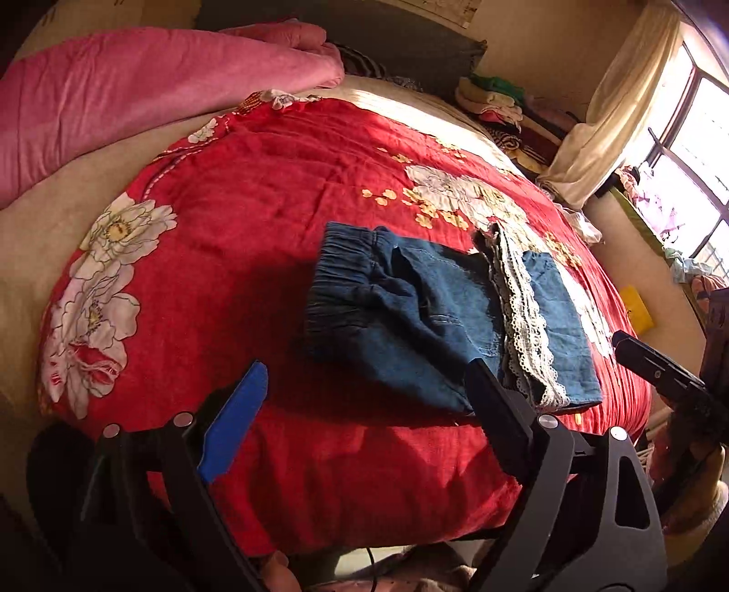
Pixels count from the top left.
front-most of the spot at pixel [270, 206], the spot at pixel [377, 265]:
The spot at pixel [377, 265].
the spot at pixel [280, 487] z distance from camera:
13.2cm.
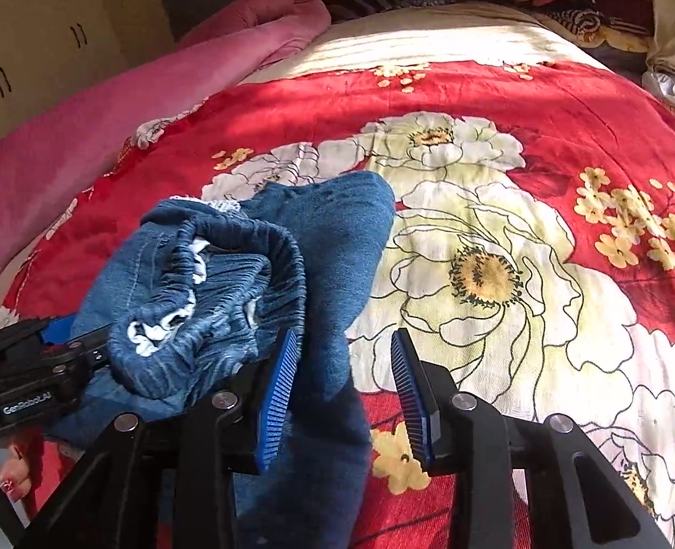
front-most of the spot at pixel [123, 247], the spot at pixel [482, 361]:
The spot at pixel [482, 361].
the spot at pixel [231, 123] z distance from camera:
41.4cm.
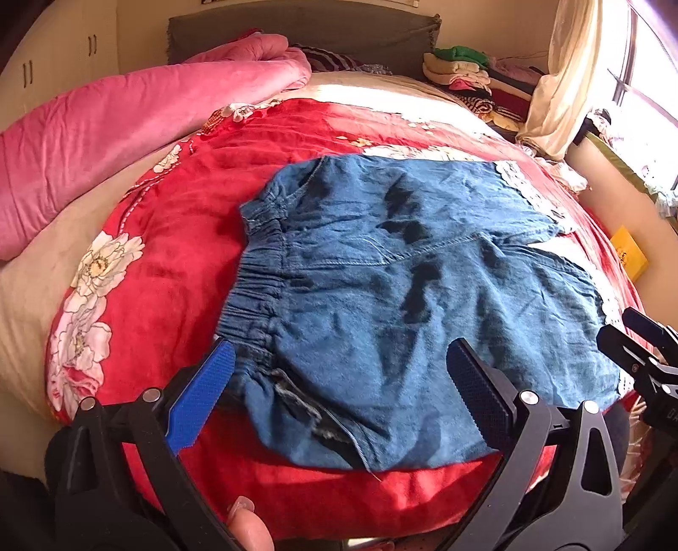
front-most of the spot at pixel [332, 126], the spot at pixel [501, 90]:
The spot at pixel [332, 126].
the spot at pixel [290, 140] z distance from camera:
39.1cm.
